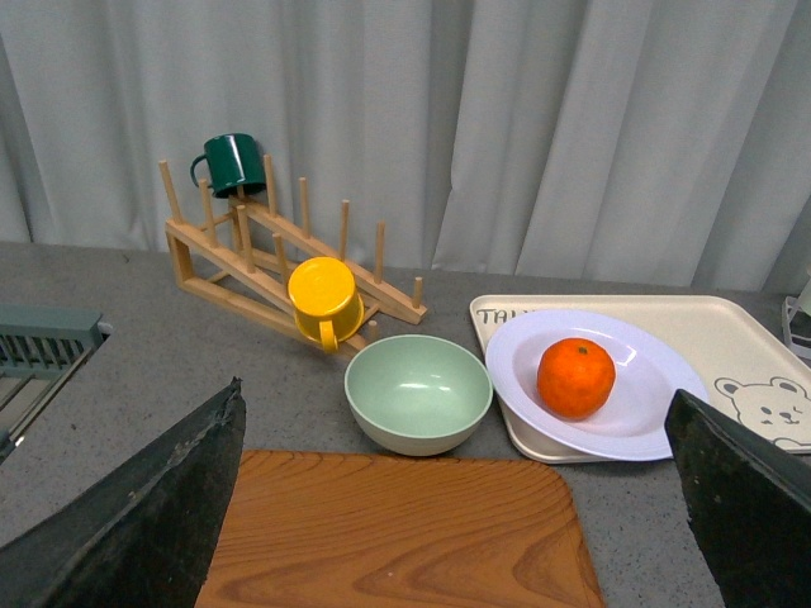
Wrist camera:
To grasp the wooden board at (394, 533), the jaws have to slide left.
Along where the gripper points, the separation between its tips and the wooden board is 17 centimeters.
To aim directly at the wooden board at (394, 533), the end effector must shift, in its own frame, down.
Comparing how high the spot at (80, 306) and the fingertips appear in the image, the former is higher.
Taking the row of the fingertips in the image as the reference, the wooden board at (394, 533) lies below it.
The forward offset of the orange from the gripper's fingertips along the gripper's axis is 29 centimeters.
